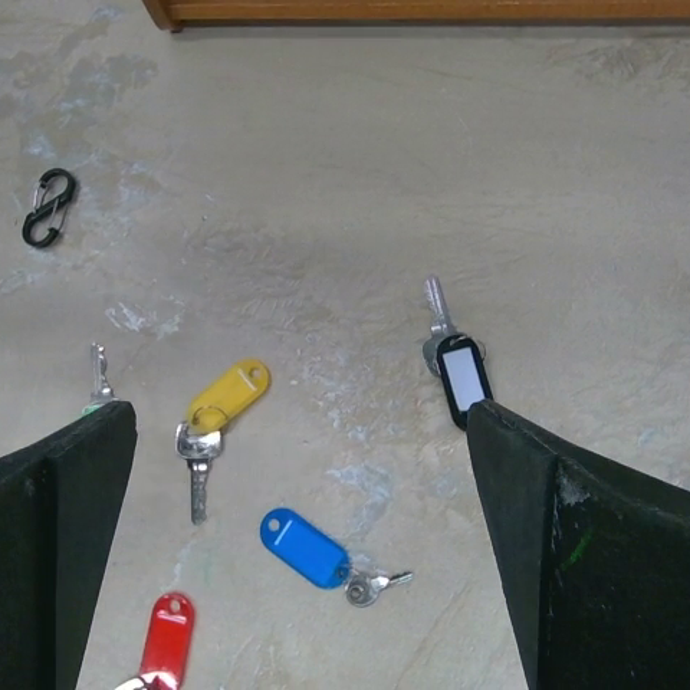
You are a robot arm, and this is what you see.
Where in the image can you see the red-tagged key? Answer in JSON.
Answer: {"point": [166, 633]}
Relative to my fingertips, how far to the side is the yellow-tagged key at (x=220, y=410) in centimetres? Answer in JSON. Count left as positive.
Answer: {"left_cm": 4.2}
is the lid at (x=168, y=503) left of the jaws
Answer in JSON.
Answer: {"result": null}
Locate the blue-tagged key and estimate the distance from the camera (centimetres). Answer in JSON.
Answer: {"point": [306, 548], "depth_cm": 27.4}
